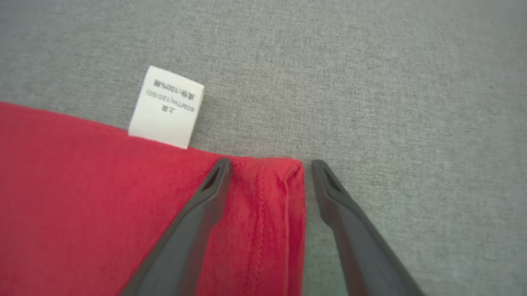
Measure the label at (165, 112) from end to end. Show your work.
Physical span ~ 3.2 cm
Edge pixels: (157, 141), (177, 74)
Apparent span = sqrt((177 - 157)**2 + (141 - 74)**2) = 70 px
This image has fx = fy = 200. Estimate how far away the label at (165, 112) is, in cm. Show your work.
Distance from the camera = focal length * physical span / apparent span = 200 * 3.2 / 70 = 9.1 cm
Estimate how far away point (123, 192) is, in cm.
8.7
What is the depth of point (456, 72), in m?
0.124
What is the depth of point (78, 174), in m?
0.088
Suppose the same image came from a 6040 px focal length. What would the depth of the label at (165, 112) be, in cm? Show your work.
Distance from the camera = focal length * physical span / apparent span = 6040 * 3.2 / 70 = 276.1 cm
